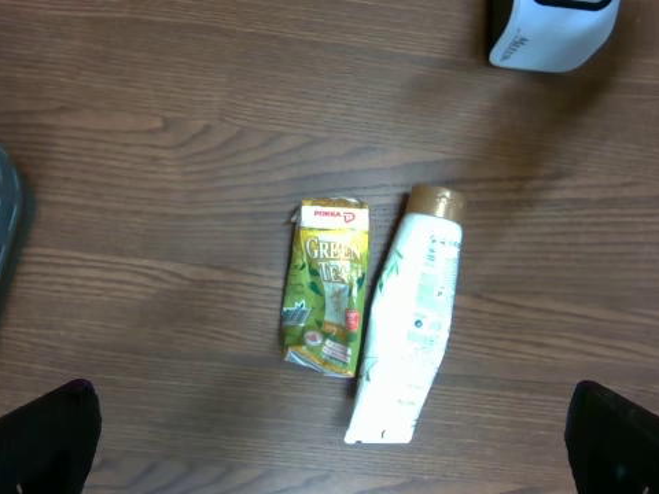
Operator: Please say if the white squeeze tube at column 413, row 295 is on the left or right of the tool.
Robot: Right.
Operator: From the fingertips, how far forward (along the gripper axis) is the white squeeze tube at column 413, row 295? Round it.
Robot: About 23 cm.
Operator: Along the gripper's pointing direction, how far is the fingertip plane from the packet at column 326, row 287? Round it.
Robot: About 22 cm.
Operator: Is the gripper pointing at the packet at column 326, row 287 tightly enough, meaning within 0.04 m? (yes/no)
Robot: No.
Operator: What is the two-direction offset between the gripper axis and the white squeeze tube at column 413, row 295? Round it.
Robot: Right: 7 cm, down: 12 cm.
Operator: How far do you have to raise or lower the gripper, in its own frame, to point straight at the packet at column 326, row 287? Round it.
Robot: Down: 10 cm.
